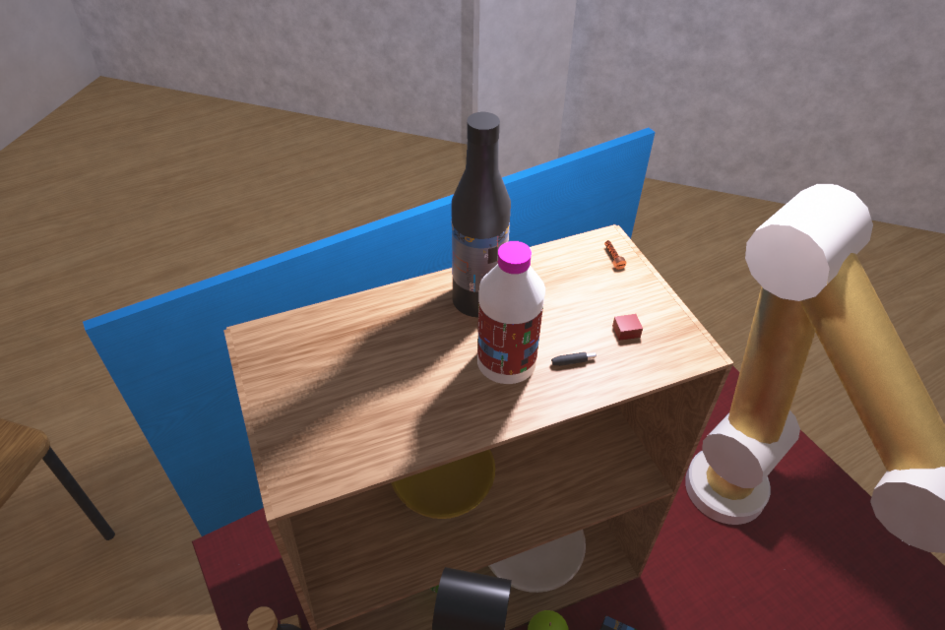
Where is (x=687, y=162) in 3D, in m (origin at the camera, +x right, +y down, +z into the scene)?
(0.898, -0.635, 3.008)

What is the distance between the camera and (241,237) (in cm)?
281.3

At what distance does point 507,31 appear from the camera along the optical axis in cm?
248.7

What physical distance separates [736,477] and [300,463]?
751mm

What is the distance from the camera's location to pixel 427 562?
0.886 m

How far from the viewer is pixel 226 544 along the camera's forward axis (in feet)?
3.890

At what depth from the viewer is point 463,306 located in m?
0.800

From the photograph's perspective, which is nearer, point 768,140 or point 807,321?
point 807,321

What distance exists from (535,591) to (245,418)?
0.595 m

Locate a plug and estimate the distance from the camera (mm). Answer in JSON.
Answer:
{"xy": [572, 358], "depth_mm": 753}

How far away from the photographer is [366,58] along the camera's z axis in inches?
122.71

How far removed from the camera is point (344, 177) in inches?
121.62

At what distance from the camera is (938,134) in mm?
2625

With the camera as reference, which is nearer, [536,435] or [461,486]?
[461,486]

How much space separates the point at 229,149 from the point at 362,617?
102.63 inches

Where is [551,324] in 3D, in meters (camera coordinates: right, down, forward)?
(0.088, 0.010, 0.799)

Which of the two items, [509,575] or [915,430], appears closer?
[915,430]

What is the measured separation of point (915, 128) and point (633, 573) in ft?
7.515
